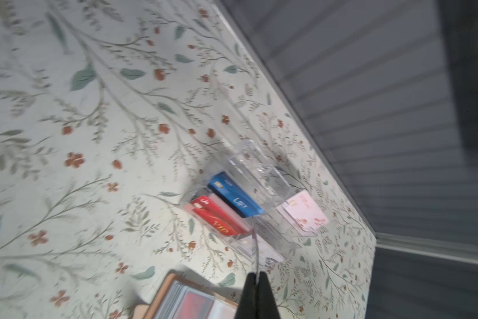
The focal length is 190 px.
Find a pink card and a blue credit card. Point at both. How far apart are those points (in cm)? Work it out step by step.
Pink card: at (300, 210), depth ~ 32.2 cm
Blue credit card: at (221, 185), depth ~ 27.1 cm
Gap across the image ~ 12.9 cm
Depth gap = 32.2 - 27.1 = 5.1 cm
Total distance = sqrt(gap across the image**2 + depth gap**2) = sqrt(12.9**2 + 5.1**2) = 13.9 cm
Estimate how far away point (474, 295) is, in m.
0.55
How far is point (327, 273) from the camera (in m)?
0.51
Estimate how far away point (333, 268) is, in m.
0.53
